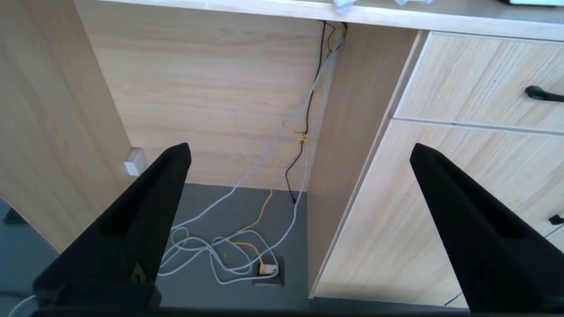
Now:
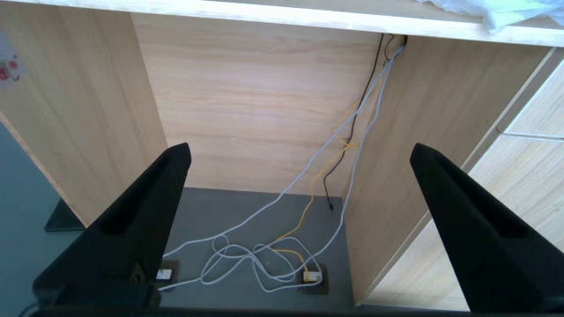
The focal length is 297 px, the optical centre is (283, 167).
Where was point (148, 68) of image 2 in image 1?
[99, 59]
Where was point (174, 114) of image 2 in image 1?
[131, 107]
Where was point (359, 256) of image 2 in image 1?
[313, 249]
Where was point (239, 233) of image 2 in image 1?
[197, 226]
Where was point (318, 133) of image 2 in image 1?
[275, 126]
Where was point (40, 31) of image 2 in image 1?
out of view
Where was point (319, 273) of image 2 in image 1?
[275, 266]
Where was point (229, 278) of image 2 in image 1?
[185, 270]
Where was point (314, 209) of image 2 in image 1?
[274, 203]
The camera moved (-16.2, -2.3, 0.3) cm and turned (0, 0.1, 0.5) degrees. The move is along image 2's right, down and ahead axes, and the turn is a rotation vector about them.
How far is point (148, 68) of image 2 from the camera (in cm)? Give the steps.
Match in image 1: (99, 59)
Lens distortion: small
Without the rotation = (99, 59) rotated by (0, -0.1, -0.5) degrees = (97, 60)
Disparity in x = 97 - 148 = -51 px
Pixels from centre = 97 - 283 = -186 px
Depth = (focal length * move right - pixels from centre * move ahead) / disparity = (297 * (-16.2) - (-186) * 0.3) / (-51) = (-4811.4 - (-55.8)) / (-51) = -4755.6 / (-51) = 93.2 cm
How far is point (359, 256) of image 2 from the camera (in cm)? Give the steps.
Match in image 1: (313, 249)
Lens distortion: small
Without the rotation = (313, 249) rotated by (0, -0.1, -0.5) degrees = (313, 249)
Disparity in x = 313 - 359 = -46 px
Pixels from centre = 313 - 283 = 30 px
Depth = (focal length * move right - pixels from centre * move ahead) / disparity = (297 * (-16.2) - 30 * 0.3) / (-46) = (-4811.4 - 9) / (-46) = -4820.4 / (-46) = 104.8 cm
